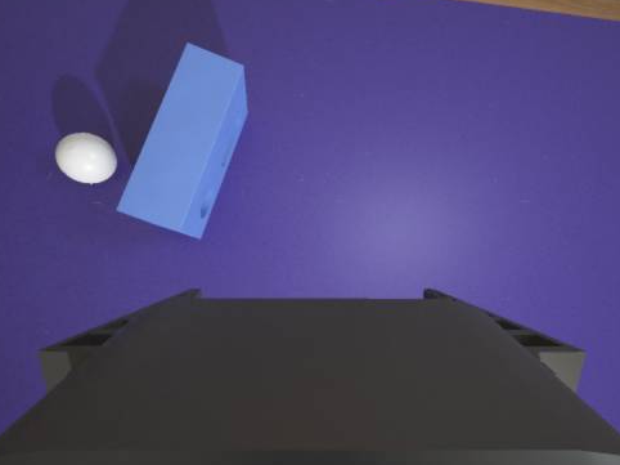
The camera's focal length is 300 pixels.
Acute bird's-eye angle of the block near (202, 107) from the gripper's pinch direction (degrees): 72
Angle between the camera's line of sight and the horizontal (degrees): 79
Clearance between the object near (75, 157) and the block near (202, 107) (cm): 4.0
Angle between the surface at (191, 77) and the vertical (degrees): 90
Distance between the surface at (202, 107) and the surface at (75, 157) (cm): 10.6
